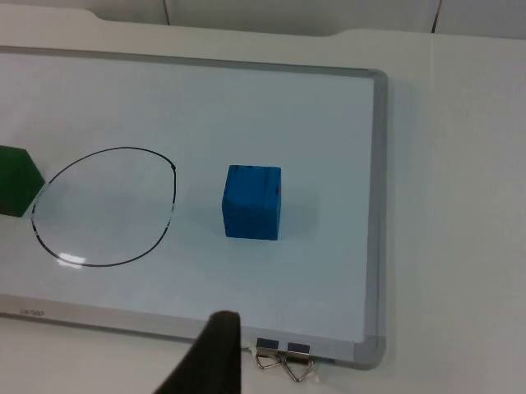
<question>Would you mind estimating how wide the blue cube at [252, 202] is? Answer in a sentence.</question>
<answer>I'd put it at 5.0 centimetres.</answer>
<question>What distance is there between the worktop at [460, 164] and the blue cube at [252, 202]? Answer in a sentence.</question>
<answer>It comes to 24.2 centimetres.</answer>
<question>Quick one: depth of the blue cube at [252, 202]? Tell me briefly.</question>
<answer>42.9 centimetres.</answer>
